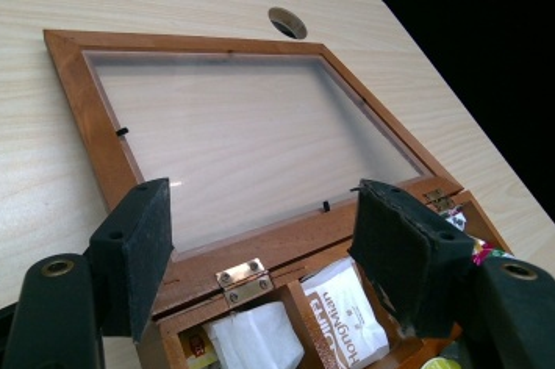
The answer for where the box located at column 244, row 118 is vertically in the image relative to the hinge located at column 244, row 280 is up.
toward the hinge, the camera-relative depth direction for the box located at column 244, row 118: closer
